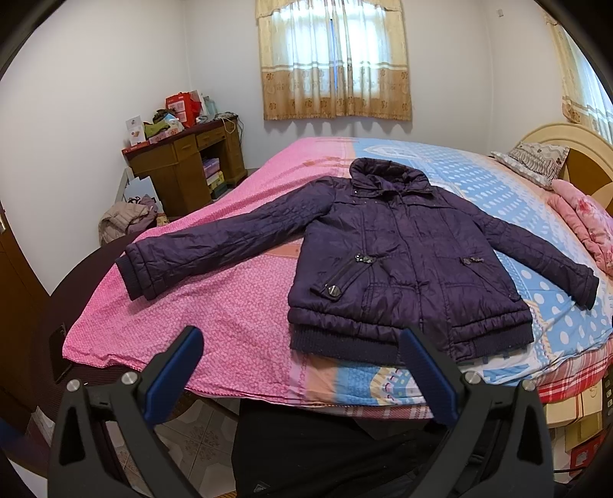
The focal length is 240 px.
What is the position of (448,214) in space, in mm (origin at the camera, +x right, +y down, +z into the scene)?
(362, -118, 481)

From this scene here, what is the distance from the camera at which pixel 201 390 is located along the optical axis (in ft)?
0.94

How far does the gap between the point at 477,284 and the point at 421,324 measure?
0.424ft

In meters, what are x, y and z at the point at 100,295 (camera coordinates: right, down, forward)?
(-0.423, 0.070, 0.369)

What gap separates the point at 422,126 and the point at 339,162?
168.7 centimetres

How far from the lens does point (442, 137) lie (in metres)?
1.82

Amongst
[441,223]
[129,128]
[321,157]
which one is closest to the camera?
[441,223]

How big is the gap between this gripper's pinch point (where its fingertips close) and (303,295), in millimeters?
195

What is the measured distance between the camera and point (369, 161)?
2.127ft

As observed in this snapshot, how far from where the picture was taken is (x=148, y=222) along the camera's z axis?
4.626 ft

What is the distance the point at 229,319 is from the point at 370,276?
0.23m

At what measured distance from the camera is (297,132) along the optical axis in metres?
2.16

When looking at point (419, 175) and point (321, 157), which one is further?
point (321, 157)

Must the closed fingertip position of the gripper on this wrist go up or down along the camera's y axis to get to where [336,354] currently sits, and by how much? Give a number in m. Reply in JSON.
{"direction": "down", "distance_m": 0.087}

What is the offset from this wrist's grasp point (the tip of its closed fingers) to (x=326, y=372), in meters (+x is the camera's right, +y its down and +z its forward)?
(0.038, 0.113, 0.164)

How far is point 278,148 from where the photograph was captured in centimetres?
230.5

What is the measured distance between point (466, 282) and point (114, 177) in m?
2.11

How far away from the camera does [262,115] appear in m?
2.09

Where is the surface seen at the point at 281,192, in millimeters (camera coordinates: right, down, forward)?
(-49, -197, 644)

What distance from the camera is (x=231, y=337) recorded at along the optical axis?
344 millimetres

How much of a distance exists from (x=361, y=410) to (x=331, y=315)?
141 millimetres

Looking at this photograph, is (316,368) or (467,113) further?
(467,113)

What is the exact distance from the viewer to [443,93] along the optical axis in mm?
1532

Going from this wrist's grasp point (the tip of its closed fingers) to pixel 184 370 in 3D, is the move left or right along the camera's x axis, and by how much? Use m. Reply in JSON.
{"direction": "left", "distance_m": 0.049}

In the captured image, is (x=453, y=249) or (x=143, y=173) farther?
(x=143, y=173)

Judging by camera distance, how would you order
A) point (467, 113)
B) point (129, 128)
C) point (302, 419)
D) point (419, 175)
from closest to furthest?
point (302, 419) → point (419, 175) → point (129, 128) → point (467, 113)

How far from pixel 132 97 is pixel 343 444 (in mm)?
2416
